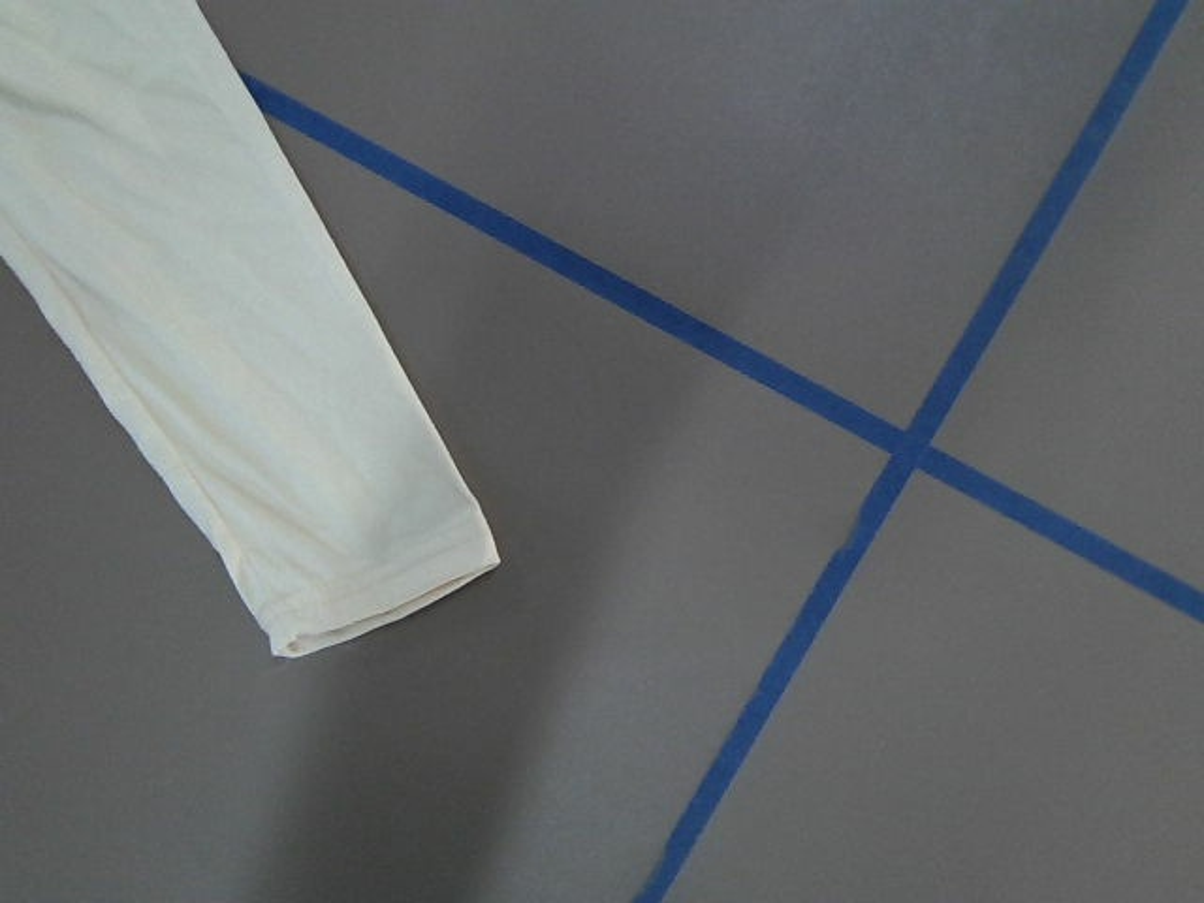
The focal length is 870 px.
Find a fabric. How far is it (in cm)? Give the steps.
Position in the image: (164, 236)
Edges: (88, 373), (327, 238)
Apparent size = sqrt((327 - 88)^2 + (373 - 238)^2) = 274 px
Physical size ≈ 10.9 cm
Depth = focal length * physical size / apparent size = 870 * 10.9 / 274 = 34.6 cm
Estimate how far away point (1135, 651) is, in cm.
32.2
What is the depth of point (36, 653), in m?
0.36
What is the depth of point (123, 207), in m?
0.34
